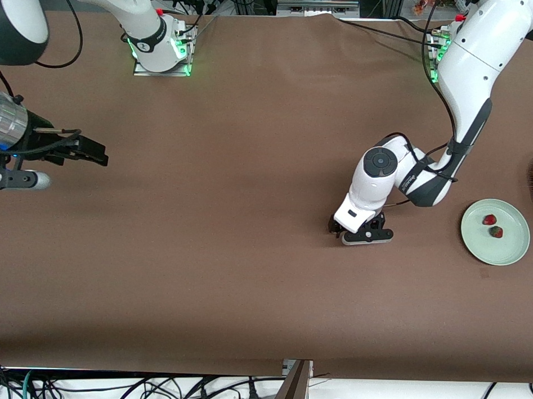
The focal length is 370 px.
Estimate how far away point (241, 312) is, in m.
1.005
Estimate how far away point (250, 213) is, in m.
1.100
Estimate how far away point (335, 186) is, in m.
1.127
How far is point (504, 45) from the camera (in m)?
0.635
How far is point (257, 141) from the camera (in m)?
1.174
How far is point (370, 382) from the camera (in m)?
0.953
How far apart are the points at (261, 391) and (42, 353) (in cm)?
59.0
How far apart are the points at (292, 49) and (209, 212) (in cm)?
63.6
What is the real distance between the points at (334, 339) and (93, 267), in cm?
71.0
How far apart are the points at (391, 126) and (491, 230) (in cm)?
43.8
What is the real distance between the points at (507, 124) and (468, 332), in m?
0.672
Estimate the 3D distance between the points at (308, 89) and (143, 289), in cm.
79.7
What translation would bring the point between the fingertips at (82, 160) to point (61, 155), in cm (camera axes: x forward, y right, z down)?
-8.6, 1.8, 0.1
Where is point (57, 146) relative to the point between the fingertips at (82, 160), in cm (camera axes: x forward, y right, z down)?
-10.9, 2.6, -1.0
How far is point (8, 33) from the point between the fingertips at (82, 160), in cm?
32.1
